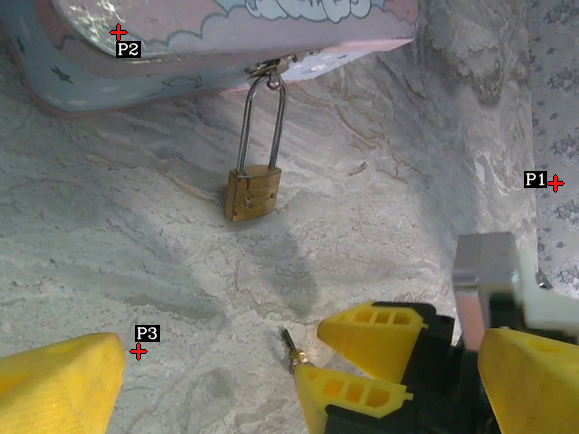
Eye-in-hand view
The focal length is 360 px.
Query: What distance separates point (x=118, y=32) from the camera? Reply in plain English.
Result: From the viewpoint of this photo, point (x=118, y=32) is 87 mm away.
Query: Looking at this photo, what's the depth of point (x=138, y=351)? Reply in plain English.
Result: Along the camera's viewing axis, point (x=138, y=351) is 160 mm out.
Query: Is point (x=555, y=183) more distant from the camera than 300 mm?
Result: yes
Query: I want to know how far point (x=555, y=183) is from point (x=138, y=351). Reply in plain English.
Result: As the crow flies, point (x=555, y=183) to point (x=138, y=351) is 728 mm.
